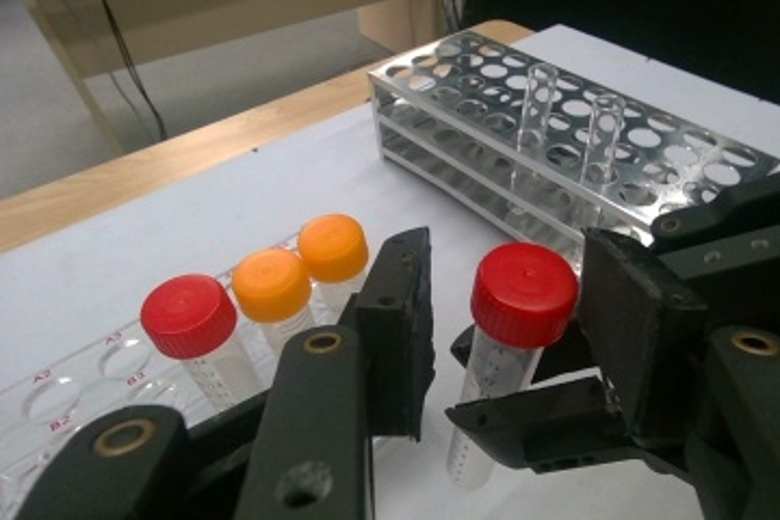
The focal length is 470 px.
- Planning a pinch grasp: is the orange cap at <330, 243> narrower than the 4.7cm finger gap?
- yes
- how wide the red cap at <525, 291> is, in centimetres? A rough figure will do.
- about 2cm
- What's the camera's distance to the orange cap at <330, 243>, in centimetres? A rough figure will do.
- about 14cm
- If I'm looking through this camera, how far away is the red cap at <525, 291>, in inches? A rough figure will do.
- about 4in
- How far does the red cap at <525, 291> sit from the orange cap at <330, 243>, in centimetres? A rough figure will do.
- about 7cm
